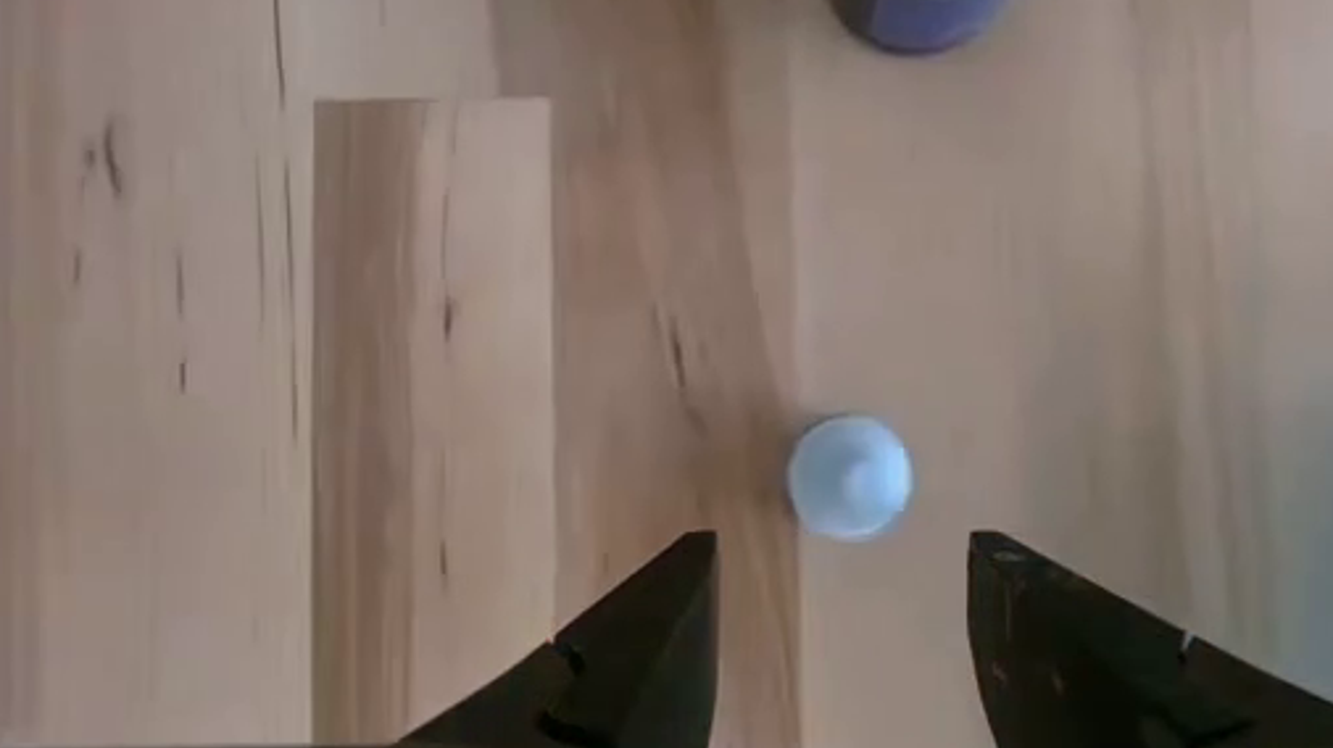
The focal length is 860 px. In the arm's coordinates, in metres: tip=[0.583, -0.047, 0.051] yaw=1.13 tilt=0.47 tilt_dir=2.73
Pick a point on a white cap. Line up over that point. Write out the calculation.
White cap: at (846, 472)
Spot straight below the gripper: (829, 549)
Error right in the image ≈ 0.001 m
Error up in the image ≈ 0.013 m
Image right, in the arm's axes = (cos(yaw), sin(yaw)) = (cos(1.13), sin(1.13)) = (0.427, 0.904)
Image up, in the arm's axes = (-sin(yaw), cos(yaw)) = (-0.904, 0.427)
Move = error right × image right + error up × image up = 0.001 × (0.427, 0.904) + 0.013 × (-0.904, 0.427) = (-0.011, 0.006) m
Goal = tip + move = (0.583, -0.047) + (-0.011, 0.006) = (0.572, -0.041) m
Length of the move = √((-0.011)² + 0.006²) = 0.013 m
Lined up to begin with (within 0.02 m)? 0.013 < 0.02, so yes
